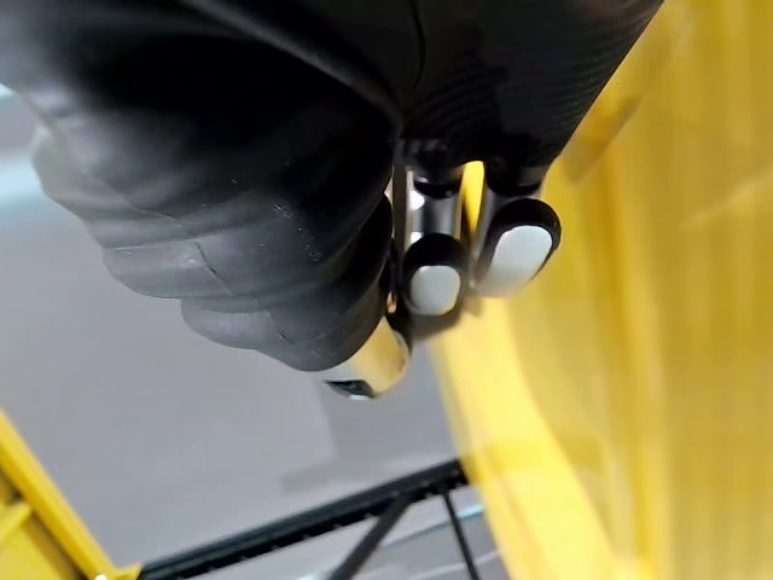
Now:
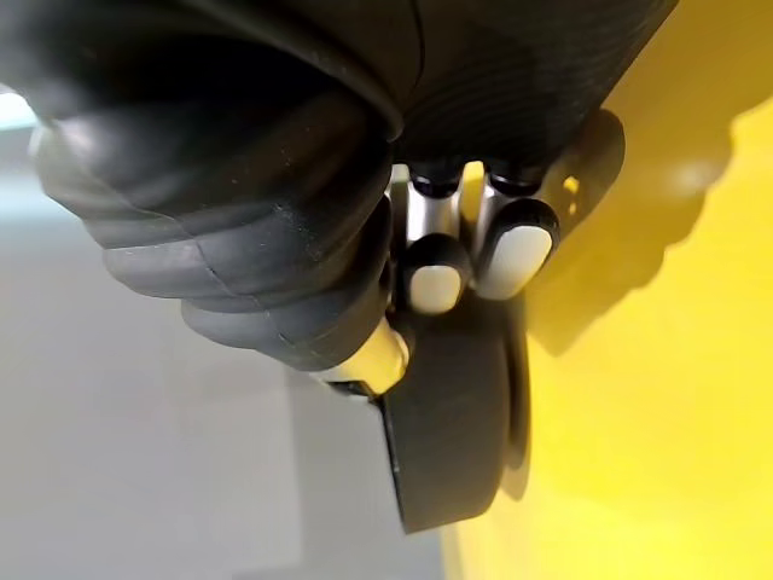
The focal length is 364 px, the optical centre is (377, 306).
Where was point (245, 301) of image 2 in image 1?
on the gripper
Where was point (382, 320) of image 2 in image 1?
on the gripper
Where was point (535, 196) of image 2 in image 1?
on the gripper
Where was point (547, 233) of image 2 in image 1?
on the gripper
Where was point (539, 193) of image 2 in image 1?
on the gripper
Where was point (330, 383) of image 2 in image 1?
on the gripper
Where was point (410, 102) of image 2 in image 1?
on the gripper
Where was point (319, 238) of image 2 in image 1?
on the gripper
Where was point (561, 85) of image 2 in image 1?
on the gripper
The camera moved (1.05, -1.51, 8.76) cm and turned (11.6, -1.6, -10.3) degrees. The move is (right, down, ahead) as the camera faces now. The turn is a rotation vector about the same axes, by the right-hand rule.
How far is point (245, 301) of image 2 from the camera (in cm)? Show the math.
Same point in image 1: it moves with the camera, so can't triangulate
Depth by eye ≈ 6.3 cm
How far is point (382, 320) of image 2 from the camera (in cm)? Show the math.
Same point in image 1: it moves with the camera, so can't triangulate
Depth by eye ≈ 9.6 cm
